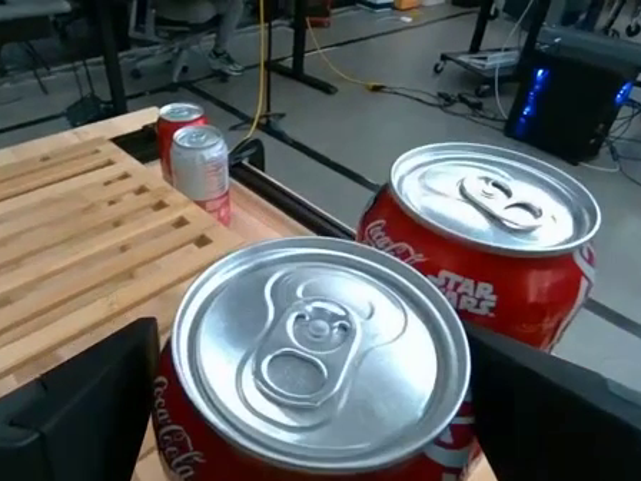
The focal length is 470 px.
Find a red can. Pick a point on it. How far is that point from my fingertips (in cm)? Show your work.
Where the fingertips would meet: pixel (315, 336), depth ≈ 10.9 cm
Red can: pixel (480, 214), depth ≈ 11.7 cm
Forward = object depth - fingertip depth = 11.7 - 10.9 = 0.8 cm
Right of the fingertips ≈ 4.2 cm
Down from the fingertips ≈ -2.9 cm
Straight-line distance = sqrt(forward^2 + right^2 + down^2) = sqrt(0.8^2 + 4.2^2 + (-2.9)^2) = 5.2 cm
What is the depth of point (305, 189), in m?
2.277
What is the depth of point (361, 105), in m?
3.083
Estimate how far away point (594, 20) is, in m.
2.718
